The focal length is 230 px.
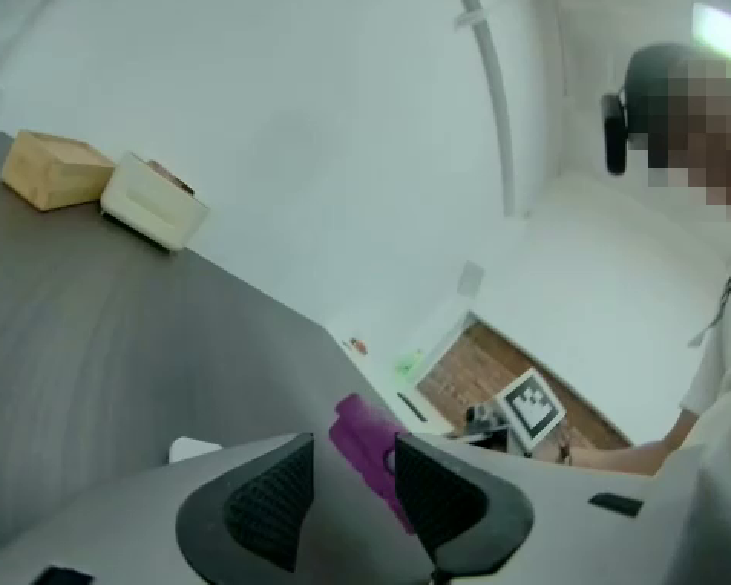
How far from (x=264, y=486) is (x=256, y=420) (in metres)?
0.220

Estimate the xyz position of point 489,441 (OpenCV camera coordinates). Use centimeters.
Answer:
(12.9, 14.7, 19.0)

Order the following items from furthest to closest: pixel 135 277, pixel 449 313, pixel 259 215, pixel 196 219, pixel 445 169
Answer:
pixel 449 313 → pixel 445 169 → pixel 259 215 → pixel 196 219 → pixel 135 277

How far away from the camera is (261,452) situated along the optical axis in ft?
0.253

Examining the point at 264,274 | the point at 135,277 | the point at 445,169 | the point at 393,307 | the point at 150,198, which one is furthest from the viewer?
the point at 393,307

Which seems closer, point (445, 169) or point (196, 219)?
point (196, 219)

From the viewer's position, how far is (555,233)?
1.545m

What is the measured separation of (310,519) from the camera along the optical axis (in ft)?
0.533

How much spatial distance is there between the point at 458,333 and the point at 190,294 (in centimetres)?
170.6

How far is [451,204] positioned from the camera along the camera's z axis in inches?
44.08

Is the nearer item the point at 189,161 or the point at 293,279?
the point at 189,161

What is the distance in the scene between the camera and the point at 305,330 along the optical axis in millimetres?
754

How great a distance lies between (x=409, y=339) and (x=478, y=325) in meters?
0.589

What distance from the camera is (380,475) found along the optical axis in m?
0.196

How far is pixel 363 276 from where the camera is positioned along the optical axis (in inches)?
39.26

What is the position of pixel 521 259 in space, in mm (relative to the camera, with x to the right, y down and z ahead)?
(1178, -274, 1596)

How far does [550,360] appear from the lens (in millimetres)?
1247

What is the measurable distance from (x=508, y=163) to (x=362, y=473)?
1.634 m

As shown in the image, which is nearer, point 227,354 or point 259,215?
point 227,354

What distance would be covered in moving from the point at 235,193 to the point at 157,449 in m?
0.619

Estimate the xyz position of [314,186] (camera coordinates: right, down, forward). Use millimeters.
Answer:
(-152, -333, 687)

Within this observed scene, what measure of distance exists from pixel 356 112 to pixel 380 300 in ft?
2.618

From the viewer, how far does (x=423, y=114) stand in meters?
0.773
